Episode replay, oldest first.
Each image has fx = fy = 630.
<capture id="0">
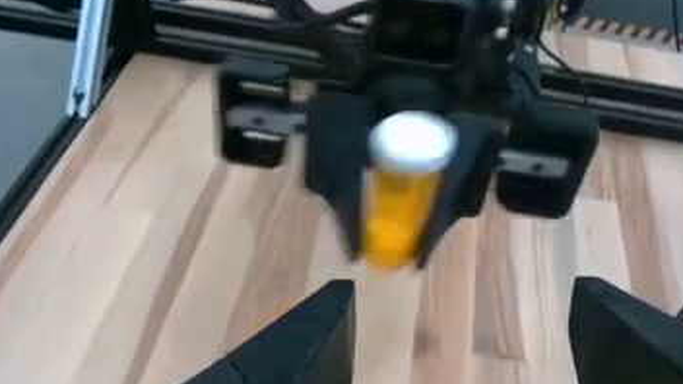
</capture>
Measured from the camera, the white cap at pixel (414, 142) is 0.221 m away.
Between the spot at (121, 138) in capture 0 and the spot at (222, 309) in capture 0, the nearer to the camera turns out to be the spot at (222, 309) in capture 0.
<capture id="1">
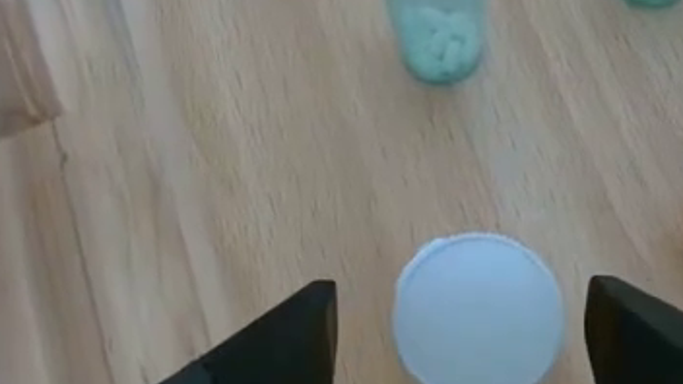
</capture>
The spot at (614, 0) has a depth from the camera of 0.163 m.
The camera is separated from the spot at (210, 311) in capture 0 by 0.470 m.
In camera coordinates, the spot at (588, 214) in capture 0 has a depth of 0.555 m.
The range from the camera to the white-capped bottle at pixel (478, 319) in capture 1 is 0.094 m.
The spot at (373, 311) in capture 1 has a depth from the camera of 0.160 m.
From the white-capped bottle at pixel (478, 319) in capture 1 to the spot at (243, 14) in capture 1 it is 0.125 m.
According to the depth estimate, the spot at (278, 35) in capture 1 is 0.181 m from the camera.
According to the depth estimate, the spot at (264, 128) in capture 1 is 0.176 m from the camera.
